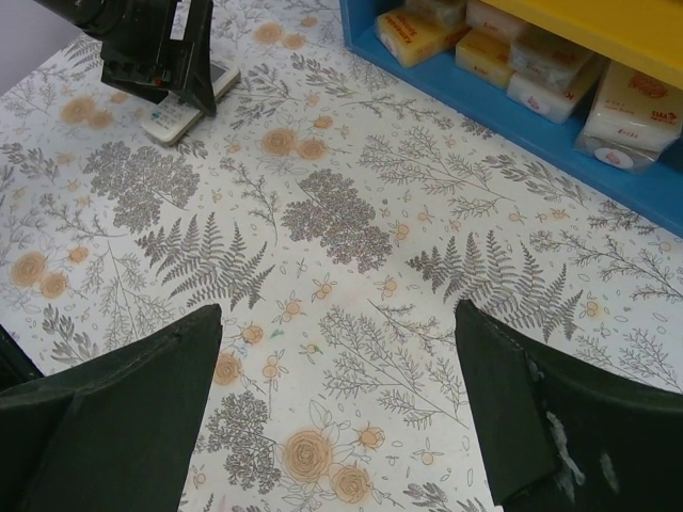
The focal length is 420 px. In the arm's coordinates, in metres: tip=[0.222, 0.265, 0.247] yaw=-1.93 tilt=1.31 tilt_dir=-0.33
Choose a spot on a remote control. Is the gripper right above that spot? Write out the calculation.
Remote control: pixel (172, 117)
Going straight down, the gripper lands at: (373, 397)
Error right in the picture ≈ -0.221 m
Error up in the picture ≈ 0.307 m
Picture right, in the arm's axes = (cos(yaw), sin(yaw)) = (cos(-1.93), sin(-1.93)) = (-0.352, -0.936)
Picture up, in the arm's axes = (-sin(yaw), cos(yaw)) = (0.936, -0.352)
Move = error right × picture right + error up × picture up = -0.221 × (-0.352, -0.936) + 0.307 × (0.936, -0.352) = (0.365, 0.099) m
New position = tip + move = (0.222, 0.265) + (0.365, 0.099) = (0.587, 0.364) m
Length of the move = √(0.365² + 0.099²) = 0.378 m
Lined up (within 0.02 m)? 0.378 ≥ 0.02, so no
